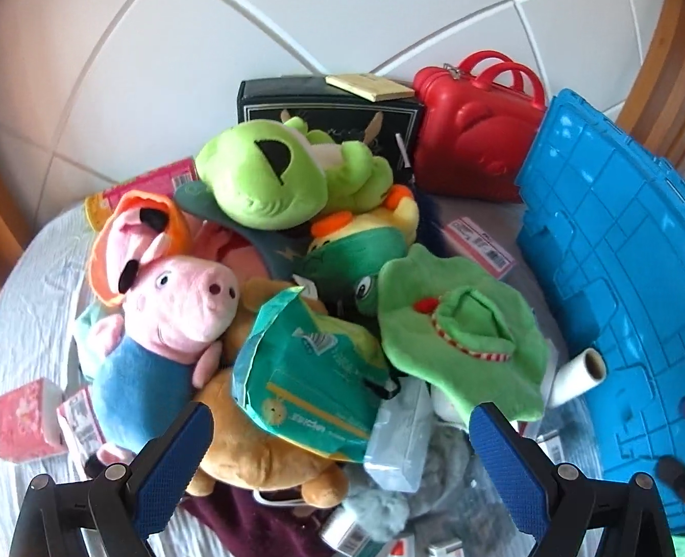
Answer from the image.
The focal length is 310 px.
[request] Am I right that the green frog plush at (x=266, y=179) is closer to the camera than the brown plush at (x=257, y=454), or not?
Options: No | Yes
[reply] No
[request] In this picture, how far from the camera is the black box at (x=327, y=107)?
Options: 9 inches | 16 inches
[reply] 16 inches
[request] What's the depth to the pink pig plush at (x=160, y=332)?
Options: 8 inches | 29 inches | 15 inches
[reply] 8 inches
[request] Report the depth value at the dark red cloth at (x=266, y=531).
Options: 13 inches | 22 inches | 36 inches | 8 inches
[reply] 8 inches
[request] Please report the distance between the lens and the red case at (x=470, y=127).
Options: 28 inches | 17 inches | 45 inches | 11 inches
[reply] 17 inches
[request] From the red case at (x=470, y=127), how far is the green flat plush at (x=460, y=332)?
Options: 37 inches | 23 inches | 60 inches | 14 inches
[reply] 14 inches
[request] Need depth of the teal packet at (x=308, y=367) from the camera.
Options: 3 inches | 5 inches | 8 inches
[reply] 8 inches
